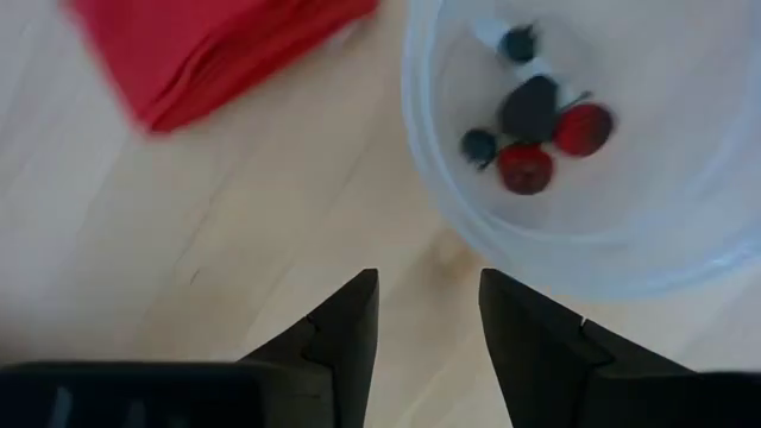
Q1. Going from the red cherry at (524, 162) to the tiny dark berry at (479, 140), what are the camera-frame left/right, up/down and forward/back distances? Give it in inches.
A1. 0.7 to the left, then 0.4 up, then 0.2 forward

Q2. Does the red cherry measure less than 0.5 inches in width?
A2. No

